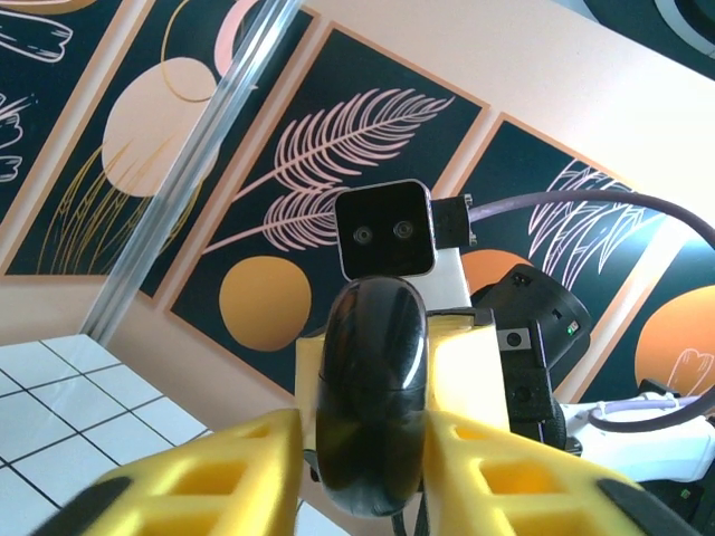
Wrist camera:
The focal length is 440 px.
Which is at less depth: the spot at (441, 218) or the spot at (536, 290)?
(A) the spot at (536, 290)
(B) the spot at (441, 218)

(B) the spot at (441, 218)

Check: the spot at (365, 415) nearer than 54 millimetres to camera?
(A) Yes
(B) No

(B) No

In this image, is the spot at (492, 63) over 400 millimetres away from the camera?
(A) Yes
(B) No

(A) Yes

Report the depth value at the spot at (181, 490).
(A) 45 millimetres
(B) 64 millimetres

(B) 64 millimetres

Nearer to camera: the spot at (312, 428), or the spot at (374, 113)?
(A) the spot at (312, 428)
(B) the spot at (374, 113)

(A) the spot at (312, 428)

